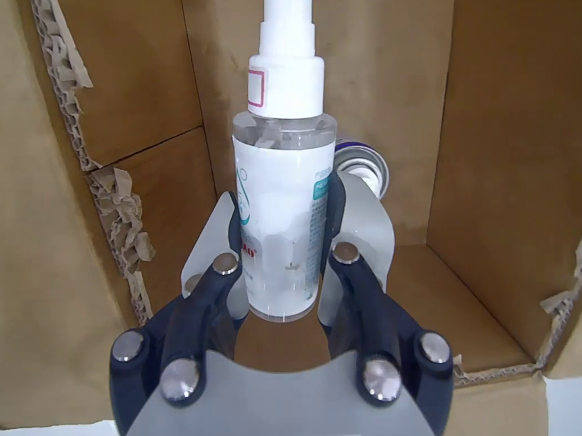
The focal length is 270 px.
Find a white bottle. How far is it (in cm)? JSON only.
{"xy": [283, 141], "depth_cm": 9.0}
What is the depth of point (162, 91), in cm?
17.2
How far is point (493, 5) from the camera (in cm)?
15.7
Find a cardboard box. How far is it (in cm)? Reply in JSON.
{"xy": [470, 14], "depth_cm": 18.0}
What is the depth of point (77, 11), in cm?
10.1
